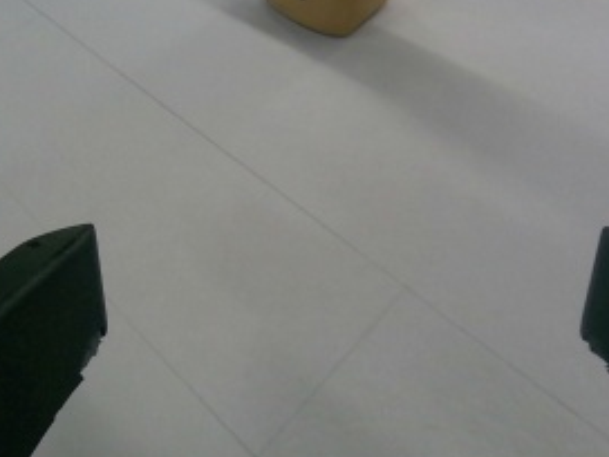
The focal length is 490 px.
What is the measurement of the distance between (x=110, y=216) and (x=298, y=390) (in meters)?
0.127

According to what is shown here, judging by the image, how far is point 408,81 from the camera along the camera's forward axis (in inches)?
10.81

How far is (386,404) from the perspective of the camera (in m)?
0.192

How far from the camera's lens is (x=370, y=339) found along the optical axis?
8.04 inches

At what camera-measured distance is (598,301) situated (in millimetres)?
89

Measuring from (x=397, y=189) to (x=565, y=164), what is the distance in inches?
3.33

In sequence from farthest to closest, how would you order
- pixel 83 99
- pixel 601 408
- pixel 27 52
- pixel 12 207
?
pixel 27 52 > pixel 83 99 > pixel 12 207 > pixel 601 408

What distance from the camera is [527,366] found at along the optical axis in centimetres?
19.6

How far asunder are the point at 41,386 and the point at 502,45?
295 millimetres

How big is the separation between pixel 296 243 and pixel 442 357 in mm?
80

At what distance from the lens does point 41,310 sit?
70 mm

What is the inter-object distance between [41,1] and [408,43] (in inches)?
10.03

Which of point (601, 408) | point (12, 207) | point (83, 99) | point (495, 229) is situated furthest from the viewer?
point (83, 99)

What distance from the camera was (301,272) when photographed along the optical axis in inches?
8.70

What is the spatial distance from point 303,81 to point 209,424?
0.187 m

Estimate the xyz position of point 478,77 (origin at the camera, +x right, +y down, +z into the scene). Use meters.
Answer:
(0.098, -0.085, 0.273)

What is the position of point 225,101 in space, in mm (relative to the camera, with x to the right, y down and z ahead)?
(-45, -72, 275)

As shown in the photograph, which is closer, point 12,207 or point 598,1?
point 12,207

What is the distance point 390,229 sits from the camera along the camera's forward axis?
22.9 cm

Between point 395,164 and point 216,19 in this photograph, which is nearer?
point 395,164

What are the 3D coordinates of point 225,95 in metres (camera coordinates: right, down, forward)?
(-0.046, -0.077, 0.278)

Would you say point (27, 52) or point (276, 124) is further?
point (27, 52)

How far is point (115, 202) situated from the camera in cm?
24.5
